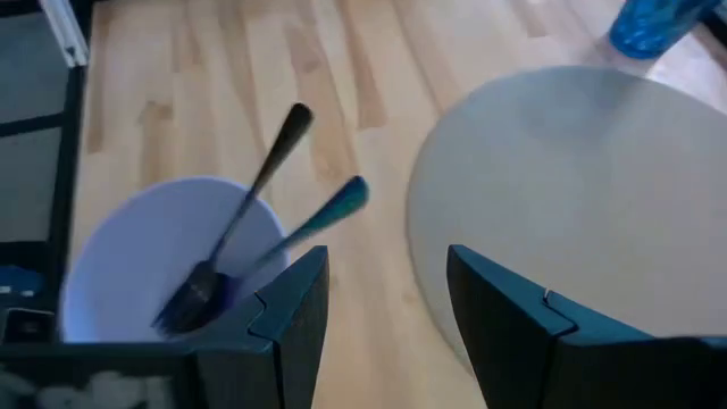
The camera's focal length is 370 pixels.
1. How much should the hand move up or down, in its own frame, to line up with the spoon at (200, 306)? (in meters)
down: 0.117 m
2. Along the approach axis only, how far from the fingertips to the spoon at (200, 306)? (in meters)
0.137 m
